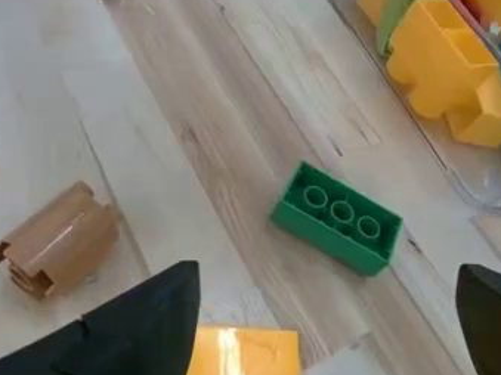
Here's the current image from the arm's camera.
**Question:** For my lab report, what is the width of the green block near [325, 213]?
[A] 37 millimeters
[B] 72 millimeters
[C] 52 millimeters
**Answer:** A

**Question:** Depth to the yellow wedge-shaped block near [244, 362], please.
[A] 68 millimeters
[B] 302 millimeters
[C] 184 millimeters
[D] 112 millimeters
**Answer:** C

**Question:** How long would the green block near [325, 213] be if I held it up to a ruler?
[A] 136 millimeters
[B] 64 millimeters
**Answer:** B

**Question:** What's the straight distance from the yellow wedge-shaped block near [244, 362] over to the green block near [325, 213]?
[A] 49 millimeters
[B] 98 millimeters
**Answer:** B

